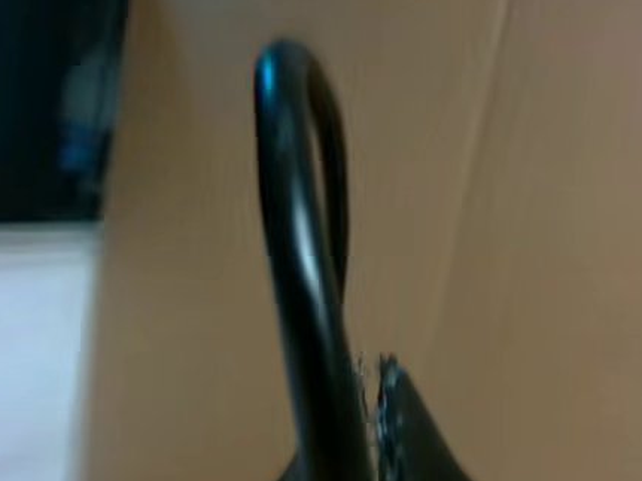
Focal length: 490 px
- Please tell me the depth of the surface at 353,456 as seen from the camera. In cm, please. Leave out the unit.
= 6.4
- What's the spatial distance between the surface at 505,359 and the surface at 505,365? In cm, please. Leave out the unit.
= 0.4
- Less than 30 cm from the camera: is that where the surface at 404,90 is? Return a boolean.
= False
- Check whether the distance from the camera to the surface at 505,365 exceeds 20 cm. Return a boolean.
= True
